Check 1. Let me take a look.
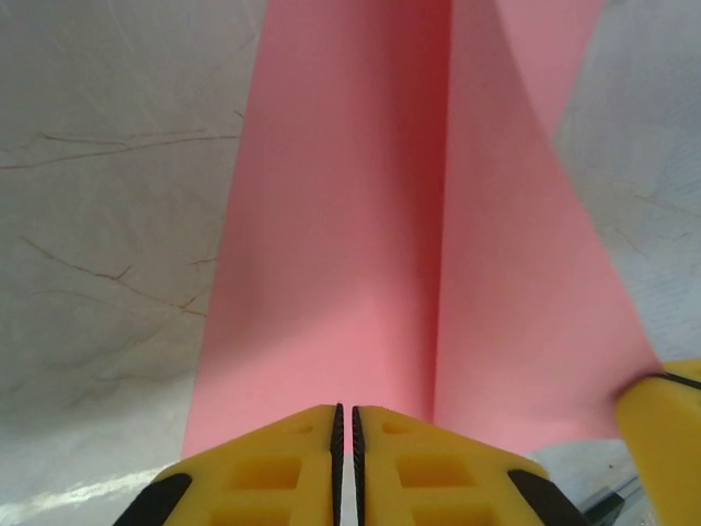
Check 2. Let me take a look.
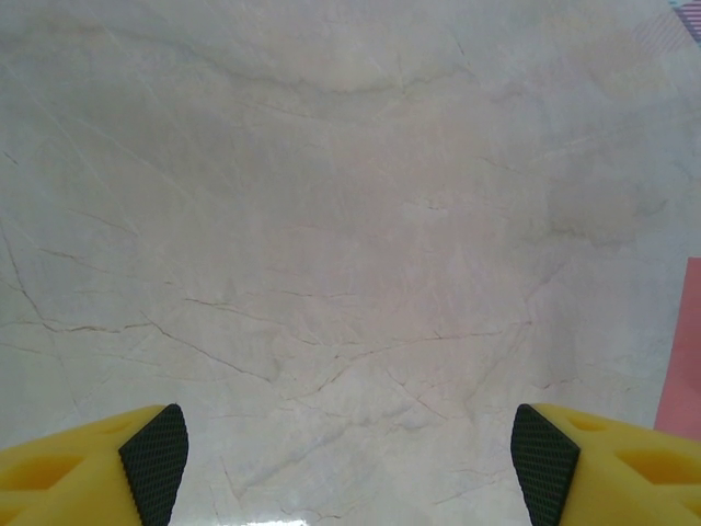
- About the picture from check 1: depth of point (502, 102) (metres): 0.12
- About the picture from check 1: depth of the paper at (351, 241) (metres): 0.11
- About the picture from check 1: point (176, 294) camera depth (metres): 0.09
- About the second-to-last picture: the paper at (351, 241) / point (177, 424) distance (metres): 0.06
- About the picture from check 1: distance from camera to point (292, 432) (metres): 0.08
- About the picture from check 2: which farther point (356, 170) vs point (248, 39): point (356, 170)
